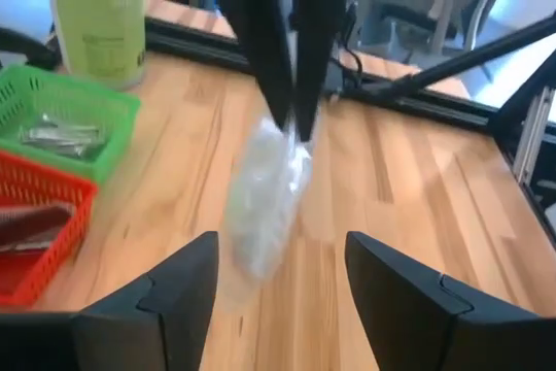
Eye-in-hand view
Input: Please give the horizontal and the vertical move that line up the jaws with the white soft packet. Report lengths in inches. Digits only. Count right and down as positive.
Output: [-0.2, -0.7]
Input: To center the green tray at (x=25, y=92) on the gripper's axis, what sideways and vertical motion is required, in inches? Digits only. Count right and down as positive.
Output: [-11.0, -1.2]
Input: How much reach is still needed along the approach axis to get level with the green tray, in inches? Digits only.
Output: 11.8
Input: remaining fingertip advance to the white soft packet, in inches? Digits only.
Output: 0.6
